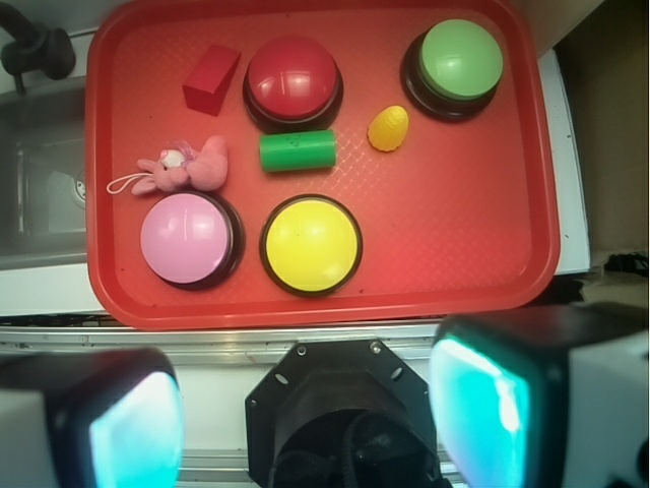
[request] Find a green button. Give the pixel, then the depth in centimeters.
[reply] (462, 59), 27 cm
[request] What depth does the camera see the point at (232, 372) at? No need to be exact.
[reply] 28 cm
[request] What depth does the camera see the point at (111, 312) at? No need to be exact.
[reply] 27 cm
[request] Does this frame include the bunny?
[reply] yes
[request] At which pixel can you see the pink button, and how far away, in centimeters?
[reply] (187, 237), 25 cm
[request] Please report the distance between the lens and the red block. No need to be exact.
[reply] 27 cm
